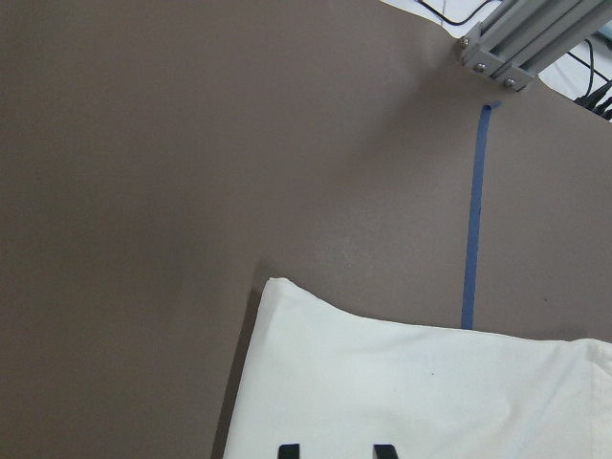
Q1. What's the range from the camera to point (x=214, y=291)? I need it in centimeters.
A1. Estimated at 26.8 cm.

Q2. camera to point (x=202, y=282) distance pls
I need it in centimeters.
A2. Its depth is about 26.7 cm.

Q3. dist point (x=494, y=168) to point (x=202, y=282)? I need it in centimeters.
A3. 26.2 cm or so.

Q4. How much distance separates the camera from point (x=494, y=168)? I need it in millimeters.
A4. Depth: 377 mm.

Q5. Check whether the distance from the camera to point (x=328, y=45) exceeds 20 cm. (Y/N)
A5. Y

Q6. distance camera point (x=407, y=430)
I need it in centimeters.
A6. I'd estimate 28.4 cm.

